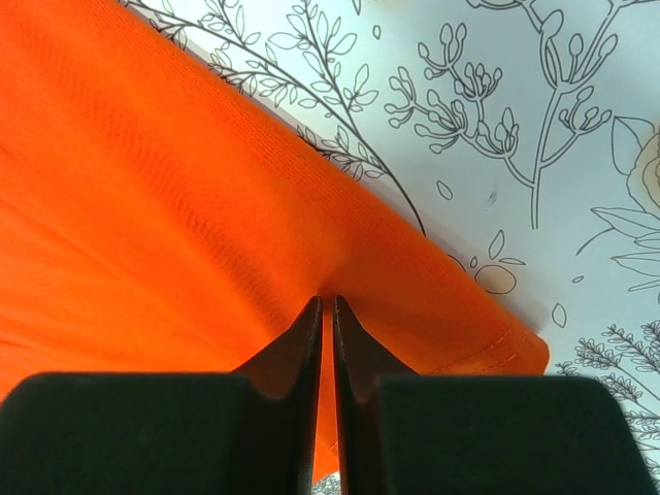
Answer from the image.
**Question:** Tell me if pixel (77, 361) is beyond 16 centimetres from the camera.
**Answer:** Yes.

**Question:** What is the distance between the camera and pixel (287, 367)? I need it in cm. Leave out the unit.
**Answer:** 8.3

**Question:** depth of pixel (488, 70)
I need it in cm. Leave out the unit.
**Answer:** 10.3

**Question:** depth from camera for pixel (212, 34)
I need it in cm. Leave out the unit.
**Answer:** 11.8

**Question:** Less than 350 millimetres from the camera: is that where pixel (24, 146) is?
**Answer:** Yes.

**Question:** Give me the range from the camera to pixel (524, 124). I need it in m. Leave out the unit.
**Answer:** 0.106

